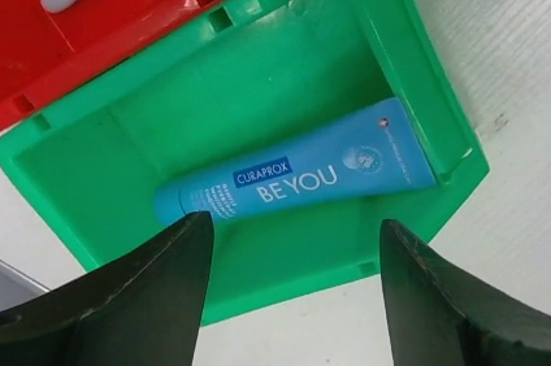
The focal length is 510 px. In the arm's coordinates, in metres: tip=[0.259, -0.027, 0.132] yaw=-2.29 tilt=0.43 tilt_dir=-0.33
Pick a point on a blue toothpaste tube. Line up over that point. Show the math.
Blue toothpaste tube: at (363, 155)
Going straight down, the gripper lands at: (334, 121)
Offset right in the image ≈ 0.013 m
Offset up in the image ≈ -0.012 m
Image right, in the arm's axes = (cos(yaw), sin(yaw)) = (cos(-2.29), sin(-2.29)) = (-0.659, -0.752)
Image up, in the arm's axes = (-sin(yaw), cos(yaw)) = (0.752, -0.659)
Move = offset right * image right + offset up * image up = 0.013 * (-0.659, -0.752) + (-0.012) * (0.752, -0.659) = (-0.018, -0.002) m
Goal = tip + move = (0.259, -0.027) + (-0.018, -0.002) = (0.241, -0.029) m
Distance to move = sqrt((-0.018)^2 + (-0.002)^2) = 0.018 m
Lined up already (within 0.02 m)? 0.018 < 0.02, so yes
